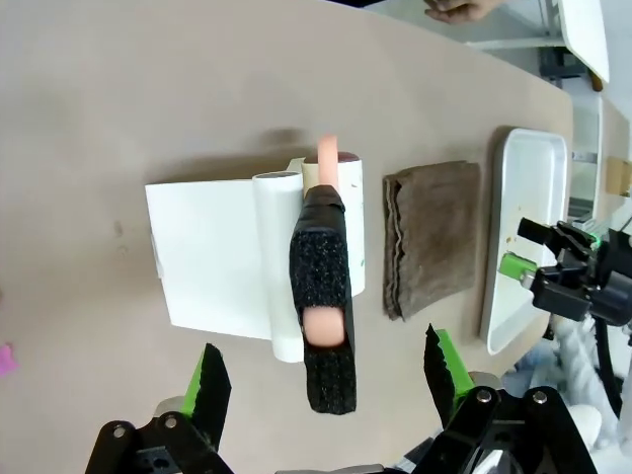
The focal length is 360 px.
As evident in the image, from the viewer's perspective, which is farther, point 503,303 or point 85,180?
point 503,303

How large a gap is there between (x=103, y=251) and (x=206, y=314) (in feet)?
0.268

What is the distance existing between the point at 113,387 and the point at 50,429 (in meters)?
0.071

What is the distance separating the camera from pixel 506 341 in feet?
1.883

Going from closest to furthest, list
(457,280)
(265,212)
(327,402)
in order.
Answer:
(327,402), (265,212), (457,280)

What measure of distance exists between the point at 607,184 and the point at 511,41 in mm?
1023

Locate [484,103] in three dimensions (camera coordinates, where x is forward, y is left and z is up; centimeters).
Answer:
(43.5, -22.5, 18.1)

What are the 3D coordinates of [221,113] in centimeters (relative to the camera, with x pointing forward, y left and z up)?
(24.4, 6.7, 8.8)

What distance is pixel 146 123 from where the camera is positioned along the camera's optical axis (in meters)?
0.215

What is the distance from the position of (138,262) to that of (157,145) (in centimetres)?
8.0

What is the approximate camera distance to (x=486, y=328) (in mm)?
525

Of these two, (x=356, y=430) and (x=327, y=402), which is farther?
(x=356, y=430)

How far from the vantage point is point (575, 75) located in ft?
8.800

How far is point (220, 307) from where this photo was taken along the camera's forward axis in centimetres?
22.9

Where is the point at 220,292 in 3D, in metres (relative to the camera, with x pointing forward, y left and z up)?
(0.225, 0.061, -0.035)

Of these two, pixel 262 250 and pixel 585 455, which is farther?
pixel 262 250

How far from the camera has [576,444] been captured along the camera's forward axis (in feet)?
0.216

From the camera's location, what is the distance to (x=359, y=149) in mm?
324

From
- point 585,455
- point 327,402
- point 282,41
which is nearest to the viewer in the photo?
point 585,455

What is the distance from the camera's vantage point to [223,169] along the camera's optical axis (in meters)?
0.254

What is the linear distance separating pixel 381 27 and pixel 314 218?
0.893ft

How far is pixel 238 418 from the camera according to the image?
0.304m

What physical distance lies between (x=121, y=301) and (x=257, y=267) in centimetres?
10.7
